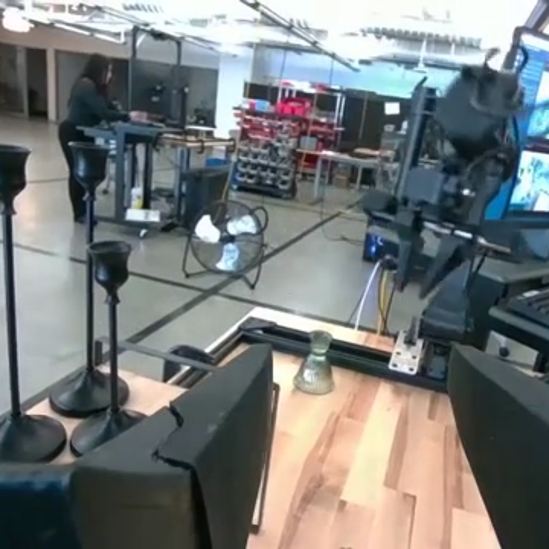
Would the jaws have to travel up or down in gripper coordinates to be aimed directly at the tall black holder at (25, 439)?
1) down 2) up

1

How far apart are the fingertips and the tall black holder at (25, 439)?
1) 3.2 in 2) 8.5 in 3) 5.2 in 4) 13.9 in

4

